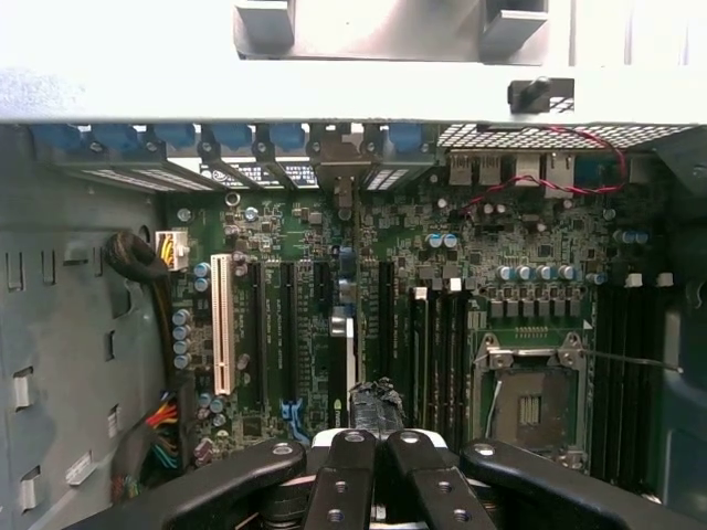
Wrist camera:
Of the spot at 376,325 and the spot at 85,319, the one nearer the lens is the spot at 85,319.
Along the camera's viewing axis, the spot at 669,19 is twenty-nine centimetres out.
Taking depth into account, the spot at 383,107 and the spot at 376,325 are eighteen centimetres apart.
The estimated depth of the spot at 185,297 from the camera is twenty-seven centimetres.
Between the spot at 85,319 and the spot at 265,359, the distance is eleven centimetres.
